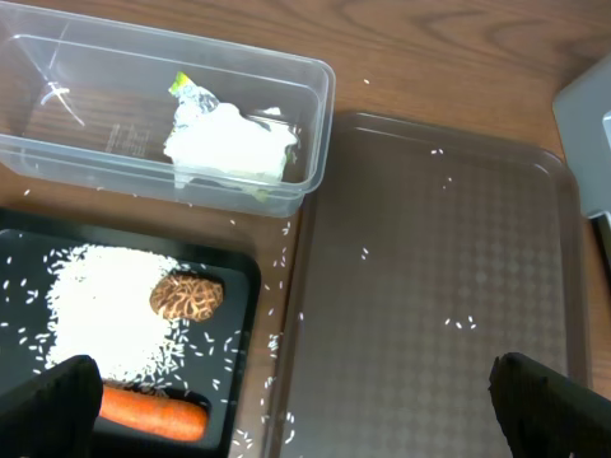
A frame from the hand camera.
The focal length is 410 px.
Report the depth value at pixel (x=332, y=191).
43.6 centimeters
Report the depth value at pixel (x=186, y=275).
38.5 centimeters
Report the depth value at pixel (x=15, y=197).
39.9 centimeters
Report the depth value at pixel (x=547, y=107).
51.1 centimeters
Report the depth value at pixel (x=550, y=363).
40.6 centimeters
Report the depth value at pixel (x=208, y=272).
39.2 centimeters
